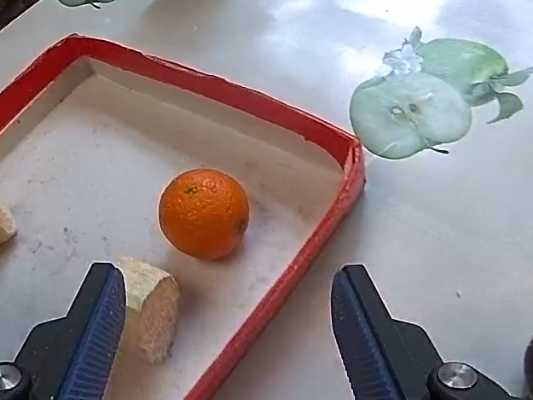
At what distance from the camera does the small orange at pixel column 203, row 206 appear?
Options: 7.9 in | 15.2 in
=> 7.9 in
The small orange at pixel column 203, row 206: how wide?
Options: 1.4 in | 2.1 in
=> 1.4 in
